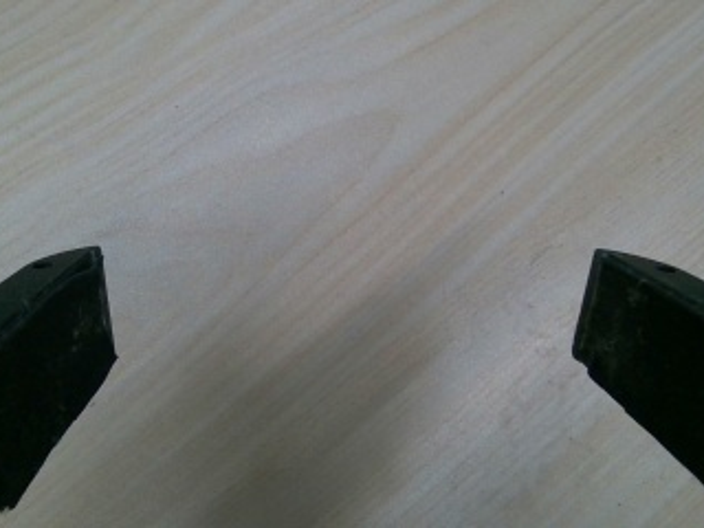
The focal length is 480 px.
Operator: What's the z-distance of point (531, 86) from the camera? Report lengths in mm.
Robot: 161 millimeters
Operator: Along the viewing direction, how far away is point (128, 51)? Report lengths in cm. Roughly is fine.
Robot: 14 centimeters
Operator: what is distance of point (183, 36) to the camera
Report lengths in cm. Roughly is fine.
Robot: 14 centimeters
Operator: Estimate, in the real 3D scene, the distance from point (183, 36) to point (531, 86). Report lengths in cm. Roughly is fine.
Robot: 11 centimeters
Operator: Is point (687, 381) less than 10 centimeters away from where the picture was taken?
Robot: yes
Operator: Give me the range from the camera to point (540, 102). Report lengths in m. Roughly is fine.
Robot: 0.16 meters
